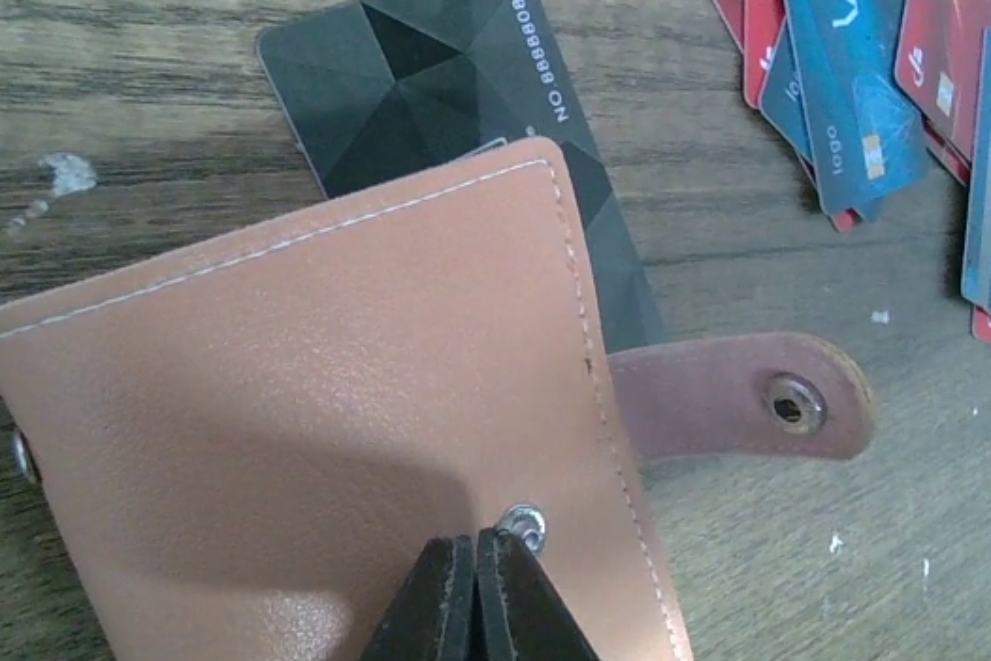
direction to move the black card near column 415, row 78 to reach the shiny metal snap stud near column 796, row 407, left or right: right
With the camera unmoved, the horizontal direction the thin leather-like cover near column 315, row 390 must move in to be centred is right.
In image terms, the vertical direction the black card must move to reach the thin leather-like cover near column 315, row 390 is down.
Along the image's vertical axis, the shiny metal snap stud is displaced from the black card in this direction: down.
